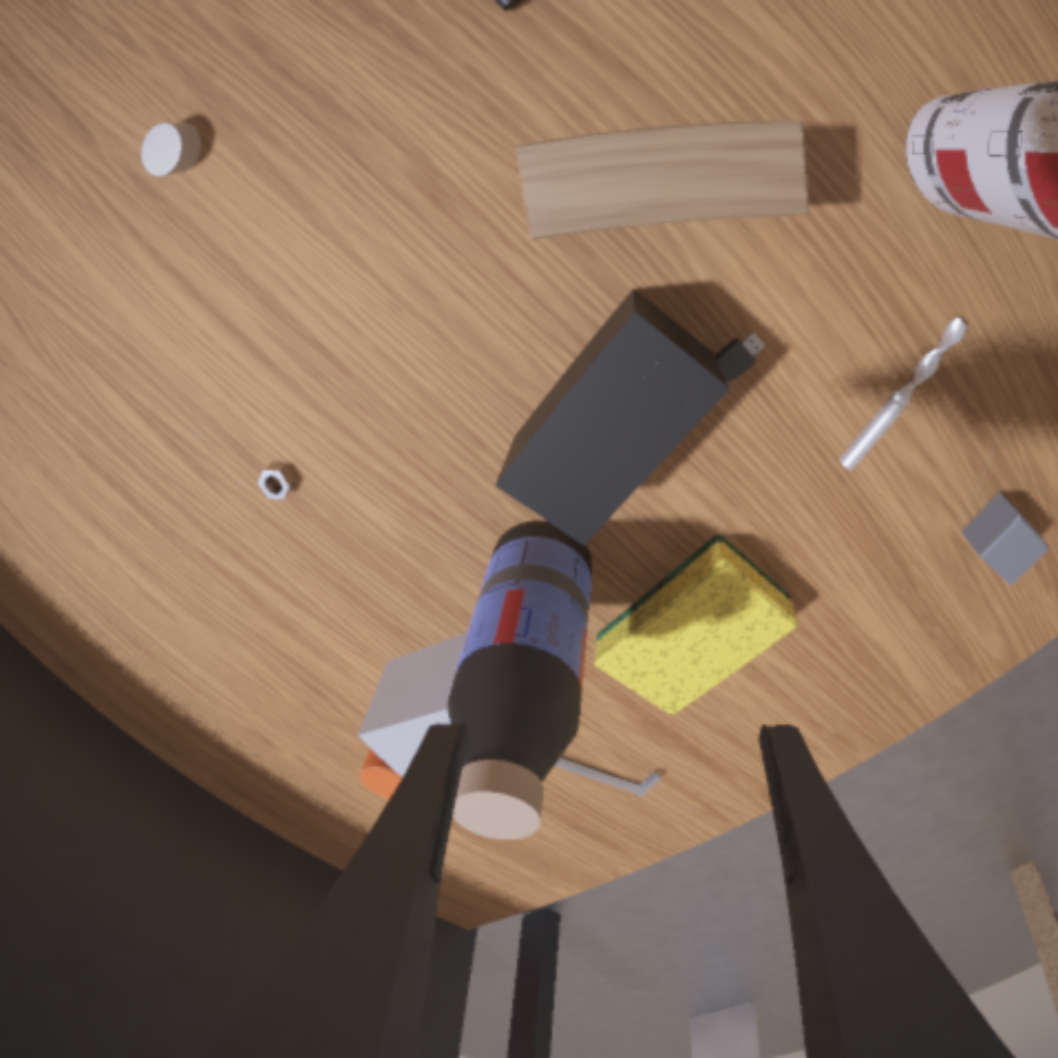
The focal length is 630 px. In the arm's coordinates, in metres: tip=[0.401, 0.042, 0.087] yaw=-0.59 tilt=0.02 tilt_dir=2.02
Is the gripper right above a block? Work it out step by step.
Block: pixel (610, 418)
Where the gripper would land: (621, 446)
Offset right in the picture ≈ -0.004 m
Offset up in the picture ≈ 0.011 m
Picture right, in the arm's axes = (cos(yaw), sin(yaw)) = (cos(-0.59), sin(-0.59)) = (0.831, -0.556)
Picture up, in the arm's axes = (-sin(yaw), cos(yaw)) = (0.556, 0.831)
Move = offset right × picture right + offset up × picture up = -0.004 × (0.831, -0.556) + 0.011 × (0.556, 0.831) = (0.003, 0.011) m
Target = tip + move = (0.401, 0.042) + (0.003, 0.011) = (0.404, 0.053) m
Distance to move = √(0.003² + 0.011²) = 0.011 m
Lined up (within 0.02 m)? 0.011 < 0.02, so yes
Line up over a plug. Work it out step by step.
Plug: pixel (738, 356)
Where the gripper would land: (621, 446)
Offset right in the picture ≈ 0.048 m
Offset up in the picture ≈ 0.024 m
Picture right, in the arm's axes = (cos(yaw), sin(yaw)) = (cos(-0.59), sin(-0.59)) = (0.831, -0.556)
Picture up, in the arm's axes = (-sin(yaw), cos(yaw)) = (0.556, 0.831)
Move = offset right × picture right + offset up × picture up = 0.048 × (0.831, -0.556) + 0.024 × (0.556, 0.831) = (0.053, -0.007) m
Target = tip + move = (0.401, 0.042) + (0.053, -0.007) = (0.454, 0.035) m
Distance to move = √(0.053² + (-0.007)²) = 0.053 m
Lined up to begin with (within 0.02 m)? 0.053 ≥ 0.02, so no
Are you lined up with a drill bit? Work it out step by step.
Drill bit: pixel (900, 398)
Where the gripper would land: (621, 446)
Offset right in the picture ≈ 0.125 m
Offset up in the picture ≈ 0.009 m
Picture right, in the arm's axes = (cos(yaw), sin(yaw)) = (cos(-0.59), sin(-0.59)) = (0.831, -0.556)
Picture up, in the arm's axes = (-sin(yaw), cos(yaw)) = (0.556, 0.831)
Move = offset right × picture right + offset up × picture up = 0.125 × (0.831, -0.556) + 0.009 × (0.556, 0.831) = (0.109, -0.062) m
Target = tip + move = (0.401, 0.042) + (0.109, -0.062) = (0.510, -0.020) m
Distance to move = √(0.109² + (-0.062)²) = 0.125 m
Lined up (within 0.02 m)? 0.125 ≥ 0.02, so no
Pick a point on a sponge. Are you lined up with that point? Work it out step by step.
Sponge: pixel (694, 626)
Where the gripper would land: (621, 446)
Offset right in the picture ≈ 0.037 m
Offset up in the picture ≈ -0.104 m
Picture right, in the arm's axes = (cos(yaw), sin(yaw)) = (cos(-0.59), sin(-0.59)) = (0.831, -0.556)
Picture up, in the arm's axes = (-sin(yaw), cos(yaw)) = (0.556, 0.831)
Move = offset right × picture right + offset up × picture up = 0.037 × (0.831, -0.556) + (-0.104) × (0.556, 0.831) = (-0.027, -0.107) m
Target = tip + move = (0.401, 0.042) + (-0.027, -0.107) = (0.374, -0.065) m
Distance to move = √((-0.027)² + (-0.107)²) = 0.110 m
Lined up (within 0.02 m)? 0.110 ≥ 0.02, so no
